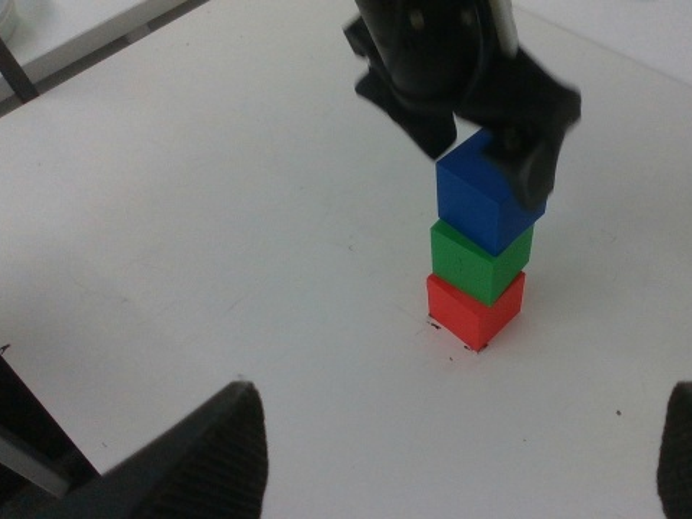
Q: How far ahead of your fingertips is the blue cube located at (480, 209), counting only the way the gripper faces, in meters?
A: ~0.259 m
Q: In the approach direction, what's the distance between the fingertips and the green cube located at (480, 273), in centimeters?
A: ~28.3 cm
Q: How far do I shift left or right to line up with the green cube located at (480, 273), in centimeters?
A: right by 2.5 cm
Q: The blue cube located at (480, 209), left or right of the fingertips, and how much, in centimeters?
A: right by 2.2 cm
